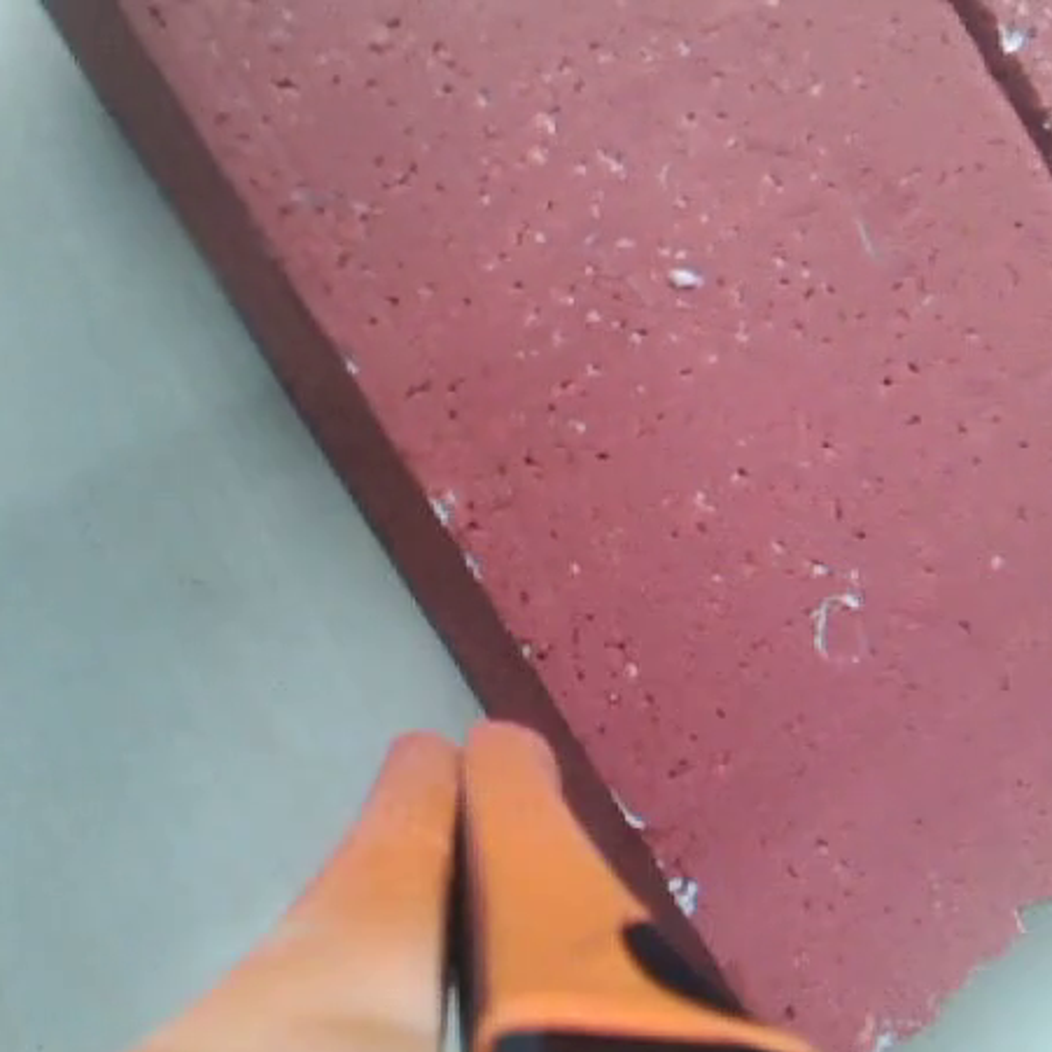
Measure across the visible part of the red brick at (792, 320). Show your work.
Physical size ≈ 12.4 cm
Edges: (402, 566), (1042, 163)
Size in the image = sqrt((1042 - 402)^2 + (566 - 163)^2) = 756 px
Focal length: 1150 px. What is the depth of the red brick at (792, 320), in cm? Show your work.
Depth = focal length * physical size / size in the image = 1150 * 12.4 / 756 = 18.9 cm
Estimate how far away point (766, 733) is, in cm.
17.0
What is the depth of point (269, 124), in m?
0.157
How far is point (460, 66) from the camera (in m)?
0.164
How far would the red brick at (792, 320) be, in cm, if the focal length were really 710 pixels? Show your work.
Depth = focal length * physical size / size in the image = 710 * 12.4 / 756 = 11.6 cm
